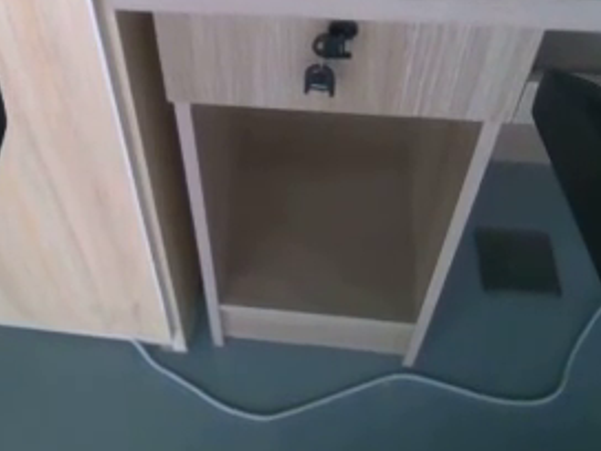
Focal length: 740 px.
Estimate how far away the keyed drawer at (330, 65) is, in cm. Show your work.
Physical size ≈ 27.9 cm
Opposite edges: (162, 57), (526, 75)
Size in the image = sqrt((526 - 162)^2 + (75 - 57)^2) = 364 px
Depth = focal length * physical size / size in the image = 740 * 27.9 / 364 = 56.7 cm
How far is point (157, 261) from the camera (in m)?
0.821
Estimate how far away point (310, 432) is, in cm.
96.7
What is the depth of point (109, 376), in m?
1.014
